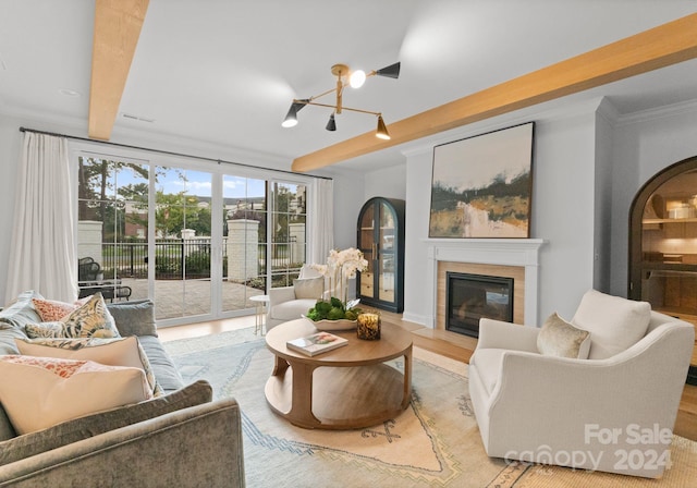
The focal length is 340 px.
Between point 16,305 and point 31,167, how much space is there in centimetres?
229

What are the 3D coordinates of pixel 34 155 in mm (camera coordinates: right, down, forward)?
(-3275, -925, 3496)

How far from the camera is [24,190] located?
136 inches

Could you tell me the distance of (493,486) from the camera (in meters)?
1.63

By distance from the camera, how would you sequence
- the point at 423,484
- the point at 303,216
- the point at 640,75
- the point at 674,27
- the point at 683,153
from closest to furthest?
the point at 423,484 < the point at 674,27 < the point at 640,75 < the point at 683,153 < the point at 303,216

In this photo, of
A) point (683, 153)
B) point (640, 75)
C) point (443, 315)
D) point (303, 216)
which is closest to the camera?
point (640, 75)

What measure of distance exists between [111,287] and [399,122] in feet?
13.2

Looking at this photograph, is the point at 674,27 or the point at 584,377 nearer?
the point at 584,377

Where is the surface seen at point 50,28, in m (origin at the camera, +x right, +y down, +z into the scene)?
(-1.88, -1.36, 2.12)

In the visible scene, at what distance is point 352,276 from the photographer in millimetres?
2885

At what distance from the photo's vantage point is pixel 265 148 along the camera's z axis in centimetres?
491

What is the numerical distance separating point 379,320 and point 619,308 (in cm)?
143

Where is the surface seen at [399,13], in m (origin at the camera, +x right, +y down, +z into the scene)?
(0.30, -1.35, 1.96)

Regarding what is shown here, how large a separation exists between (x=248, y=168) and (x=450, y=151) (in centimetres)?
295

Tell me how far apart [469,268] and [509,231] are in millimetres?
689

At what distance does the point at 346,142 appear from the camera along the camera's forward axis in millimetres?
4508

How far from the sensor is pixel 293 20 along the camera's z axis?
203cm

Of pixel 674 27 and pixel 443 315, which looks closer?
pixel 674 27

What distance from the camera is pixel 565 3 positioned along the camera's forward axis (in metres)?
1.89

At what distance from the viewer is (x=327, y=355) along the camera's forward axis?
2121 mm

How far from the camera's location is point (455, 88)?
9.66 ft

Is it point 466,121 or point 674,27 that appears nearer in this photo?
point 674,27

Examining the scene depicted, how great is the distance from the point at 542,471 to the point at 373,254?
420 centimetres
